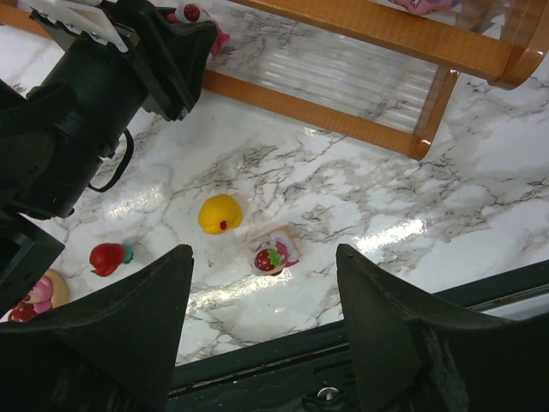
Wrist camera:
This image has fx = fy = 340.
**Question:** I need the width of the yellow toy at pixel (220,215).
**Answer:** around 1.9 inches

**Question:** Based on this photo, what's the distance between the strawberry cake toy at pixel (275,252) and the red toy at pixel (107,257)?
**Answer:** around 7.3 inches

